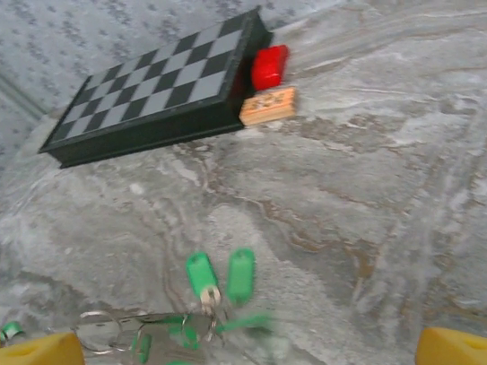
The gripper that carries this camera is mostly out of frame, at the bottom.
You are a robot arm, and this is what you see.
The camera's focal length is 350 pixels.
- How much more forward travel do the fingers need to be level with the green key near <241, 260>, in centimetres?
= 18.0
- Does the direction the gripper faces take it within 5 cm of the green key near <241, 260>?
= no
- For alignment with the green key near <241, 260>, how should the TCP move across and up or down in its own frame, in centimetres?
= left by 0.4, down by 8.7
